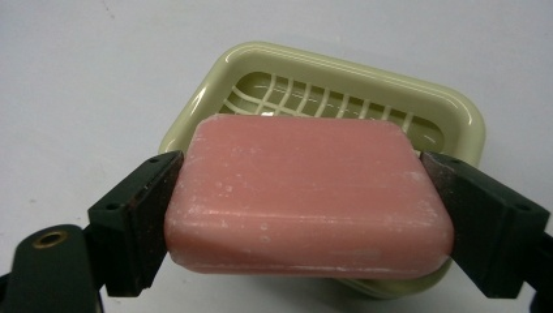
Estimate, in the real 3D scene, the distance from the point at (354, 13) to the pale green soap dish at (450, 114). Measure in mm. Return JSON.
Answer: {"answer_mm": 107}
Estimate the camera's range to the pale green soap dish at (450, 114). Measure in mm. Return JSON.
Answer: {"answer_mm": 111}
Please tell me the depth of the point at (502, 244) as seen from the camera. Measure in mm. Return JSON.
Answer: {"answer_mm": 62}
